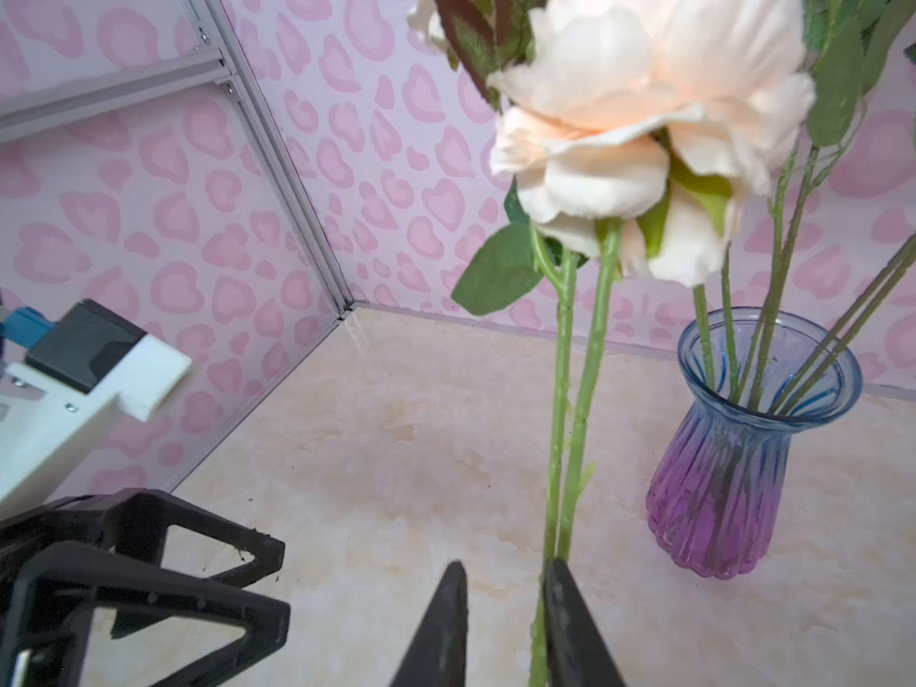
1. Would the purple vase be on the left or right hand side of a person looking over the camera's shoulder?
Right.
2. Moving straight at a fixed speed, which of the cream rose at pixel 638,67 or the purple vase would take the camera more seconds to touch?
The purple vase.
3. A gripper starting at the camera moves straight at a fixed speed. Which of the cream rose at pixel 638,67 or the purple vase takes more time to reach?
The purple vase.
